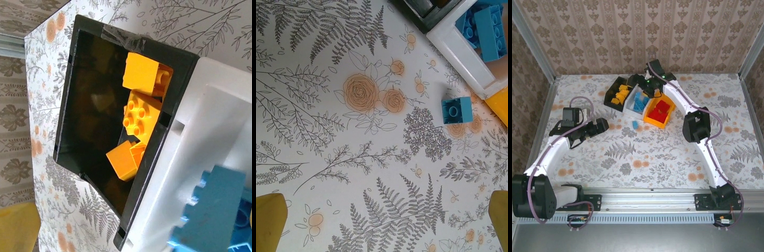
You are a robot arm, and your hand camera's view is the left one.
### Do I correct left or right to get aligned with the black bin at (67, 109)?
left

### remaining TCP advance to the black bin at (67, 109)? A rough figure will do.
about 5 in

